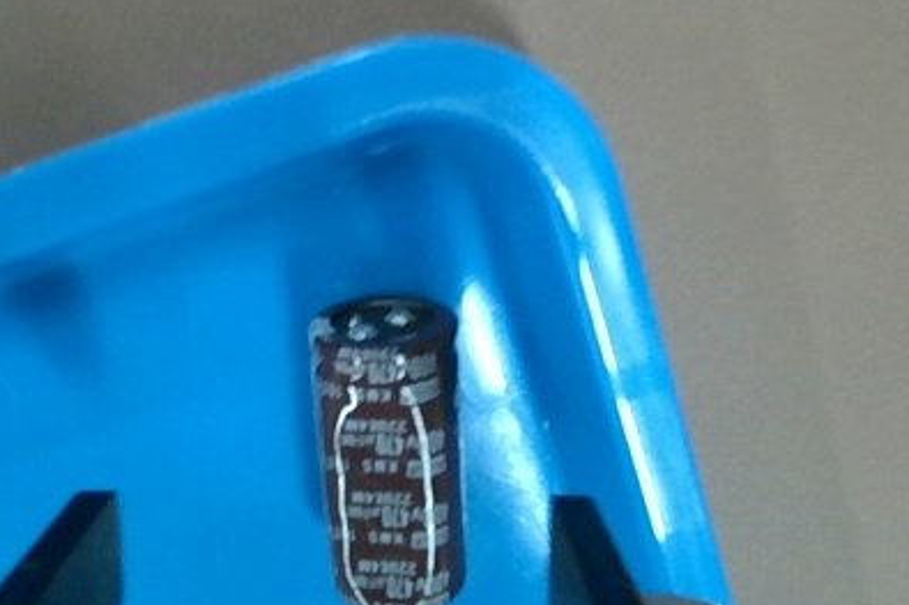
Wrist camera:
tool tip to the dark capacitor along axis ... 0.5 inches.
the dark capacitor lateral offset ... Right 0.4 inches.
